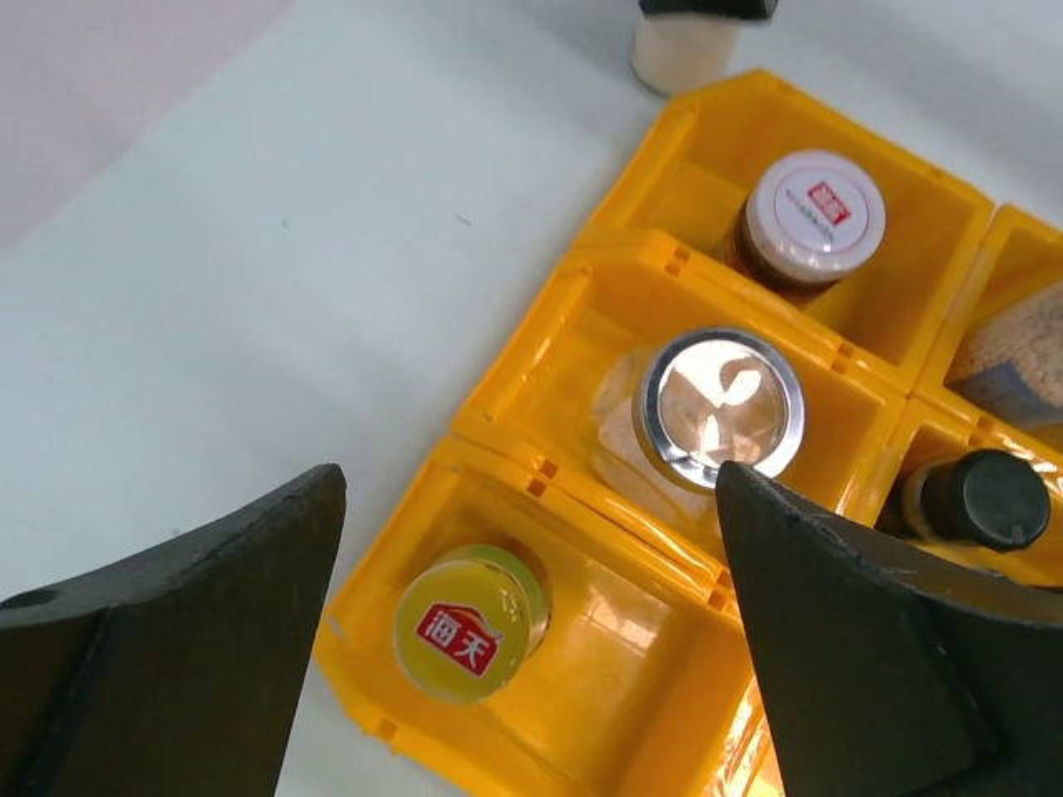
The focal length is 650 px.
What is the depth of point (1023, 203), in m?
0.415
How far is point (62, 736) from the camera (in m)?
0.063
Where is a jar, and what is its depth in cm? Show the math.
Location: (474, 613)
Opposite edges: (425, 571), (519, 665)
Size in pixels = √((519 − 425)² + (665 − 571)²) = 133 px
True size ≈ 4.9 cm
Depth = focal length × true size ÷ size in pixels = 650 × 4.9 ÷ 133 = 23.9 cm
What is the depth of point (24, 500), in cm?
33.7
